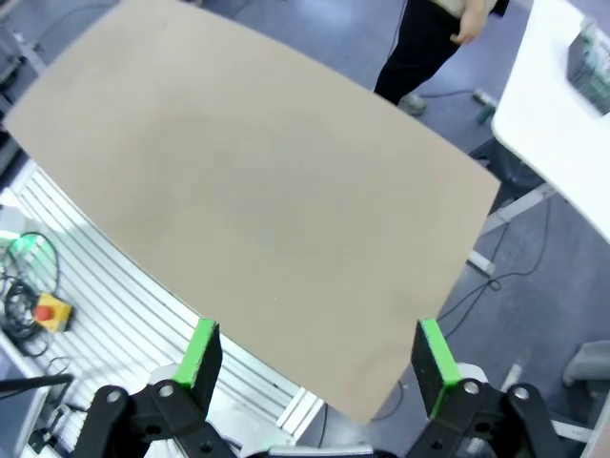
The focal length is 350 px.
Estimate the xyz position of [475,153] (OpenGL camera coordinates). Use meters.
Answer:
(0.793, 0.391, -1.460)

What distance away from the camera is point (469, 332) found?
1499mm

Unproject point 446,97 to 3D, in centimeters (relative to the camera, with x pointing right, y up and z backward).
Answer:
(84.0, 82.9, -183.8)

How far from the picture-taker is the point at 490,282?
156.4 centimetres

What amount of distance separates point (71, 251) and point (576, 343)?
2.37 m

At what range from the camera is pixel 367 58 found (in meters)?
1.87

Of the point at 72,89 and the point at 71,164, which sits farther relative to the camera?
the point at 72,89

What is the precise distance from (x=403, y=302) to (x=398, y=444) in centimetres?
114.1

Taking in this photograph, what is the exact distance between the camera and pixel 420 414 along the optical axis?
1.40 meters

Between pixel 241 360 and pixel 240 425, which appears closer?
pixel 240 425

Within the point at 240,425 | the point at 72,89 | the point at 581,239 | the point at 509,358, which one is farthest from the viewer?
the point at 581,239

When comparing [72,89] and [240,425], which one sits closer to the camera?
[240,425]

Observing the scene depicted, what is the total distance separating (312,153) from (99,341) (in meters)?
0.65

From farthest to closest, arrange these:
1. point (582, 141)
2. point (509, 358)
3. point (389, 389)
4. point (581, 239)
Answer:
point (581, 239)
point (509, 358)
point (582, 141)
point (389, 389)

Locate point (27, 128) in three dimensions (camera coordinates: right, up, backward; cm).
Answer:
(-73.9, 28.7, -66.7)

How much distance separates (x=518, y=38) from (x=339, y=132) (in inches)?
99.89

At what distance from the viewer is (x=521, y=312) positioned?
1531 millimetres

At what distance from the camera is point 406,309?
62.1 centimetres

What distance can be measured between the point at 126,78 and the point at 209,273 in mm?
540

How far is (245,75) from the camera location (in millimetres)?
729

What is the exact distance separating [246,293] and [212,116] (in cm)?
38.1

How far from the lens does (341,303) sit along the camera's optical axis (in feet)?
2.02

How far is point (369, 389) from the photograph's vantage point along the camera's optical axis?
1.902ft
